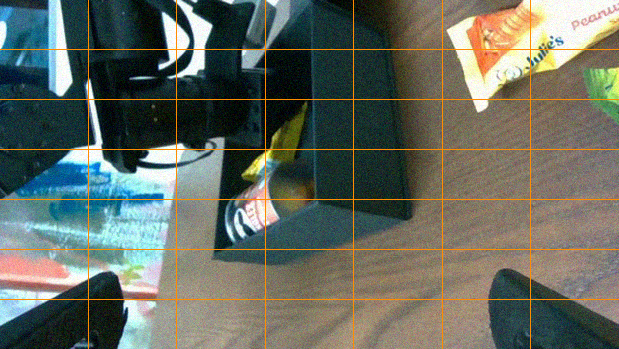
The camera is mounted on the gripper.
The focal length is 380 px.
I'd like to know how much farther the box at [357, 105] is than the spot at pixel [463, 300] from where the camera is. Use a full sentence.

The box at [357, 105] is farther from the camera than the spot at pixel [463, 300] by 5.5 cm.

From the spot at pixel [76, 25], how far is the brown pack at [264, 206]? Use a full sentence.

A straight line from the spot at pixel [76, 25] to the brown pack at [264, 206] would be 19.1 cm long.

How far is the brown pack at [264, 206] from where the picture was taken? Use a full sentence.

The camera sees the brown pack at [264, 206] at a depth of 32.1 cm.

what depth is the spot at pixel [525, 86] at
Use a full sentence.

The camera is separated from the spot at pixel [525, 86] by 21.5 cm.

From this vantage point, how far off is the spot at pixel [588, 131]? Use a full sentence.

In this image, the depth of the spot at pixel [588, 131] is roughly 18.3 cm.

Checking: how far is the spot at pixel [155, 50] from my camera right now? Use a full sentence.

The estimated depth of the spot at pixel [155, 50] from the camera is 27.5 cm.

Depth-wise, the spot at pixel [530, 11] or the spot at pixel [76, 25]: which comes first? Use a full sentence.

The nearer to the camera, of the spot at pixel [530, 11] and the spot at pixel [76, 25], is the spot at pixel [530, 11].

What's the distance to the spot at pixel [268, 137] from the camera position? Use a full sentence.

In this image, the depth of the spot at pixel [268, 137] is roughly 33.6 cm.

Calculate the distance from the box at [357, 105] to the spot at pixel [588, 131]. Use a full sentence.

The estimated distance from the spot at pixel [588, 131] to the box at [357, 105] is 13.9 cm.

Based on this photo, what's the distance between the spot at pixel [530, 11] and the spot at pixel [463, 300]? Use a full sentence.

From the spot at pixel [530, 11] to the spot at pixel [463, 300] it is 16.1 cm.

